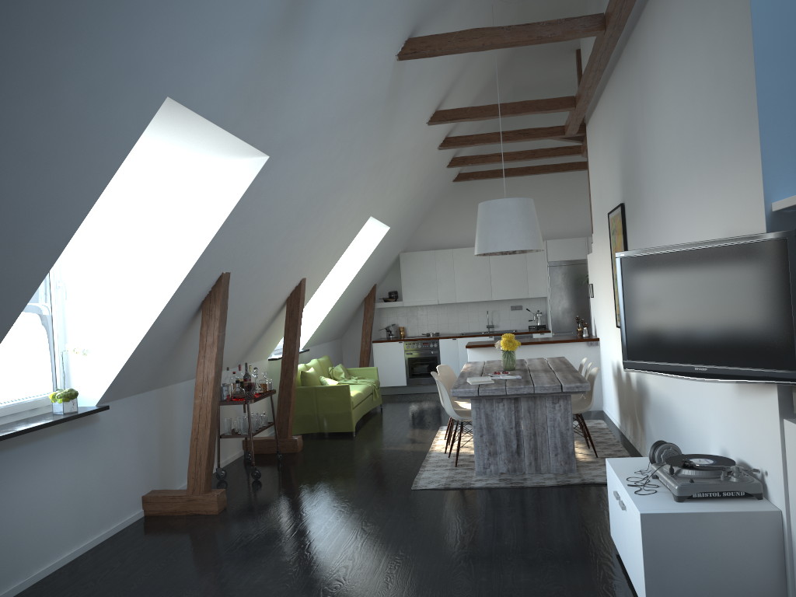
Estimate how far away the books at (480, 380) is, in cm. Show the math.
Opposite edges: (466, 381), (493, 379)
Actual size ≈ 23.6 cm
Apparent size = √((493 − 466)² + (381 − 379)²) = 27 px
Focal length ≈ 690 px
Distance from the camera = focal length × actual size / apparent size = 690 × 23.6 / 27 = 603.1 cm
